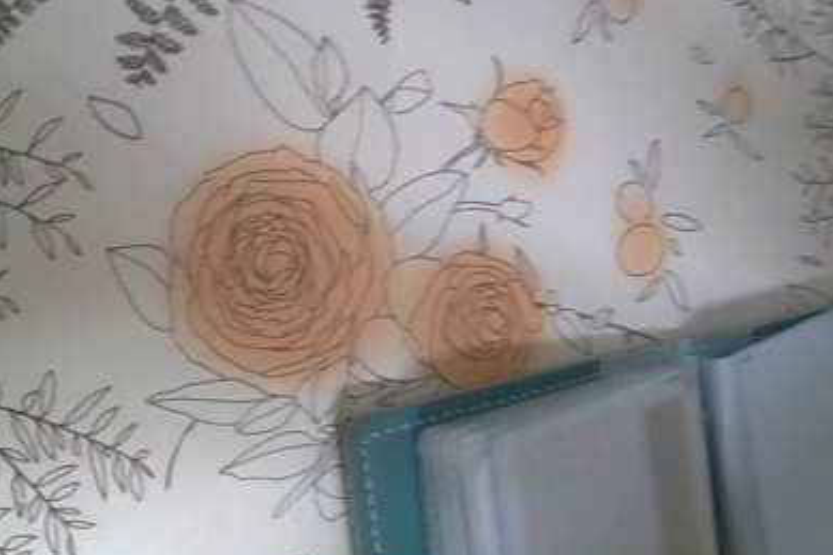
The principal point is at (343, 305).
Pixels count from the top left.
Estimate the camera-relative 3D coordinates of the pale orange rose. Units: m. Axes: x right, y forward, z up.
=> (-0.012, 0.143, 0.008)
